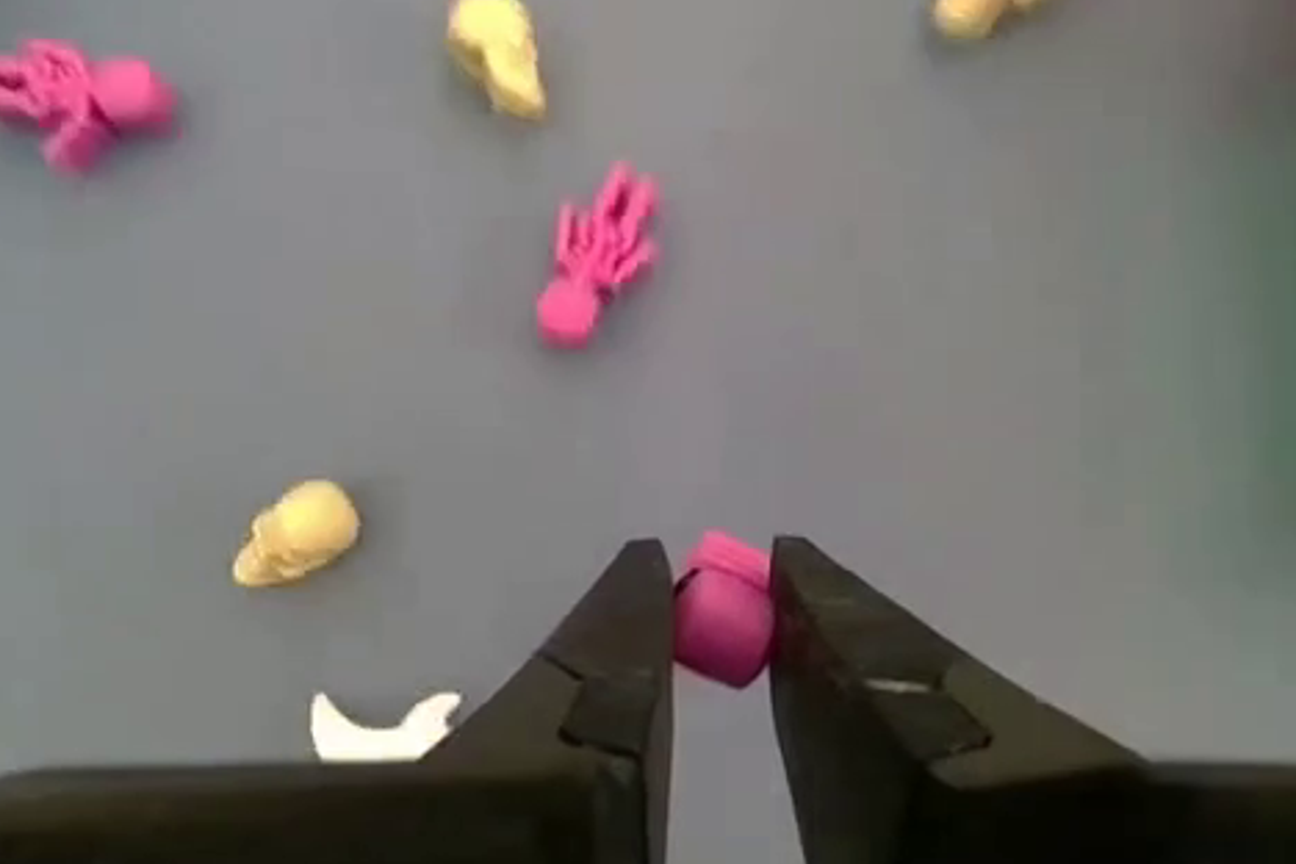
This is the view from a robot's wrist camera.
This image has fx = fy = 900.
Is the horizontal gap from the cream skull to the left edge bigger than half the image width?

no

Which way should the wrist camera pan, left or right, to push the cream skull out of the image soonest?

right

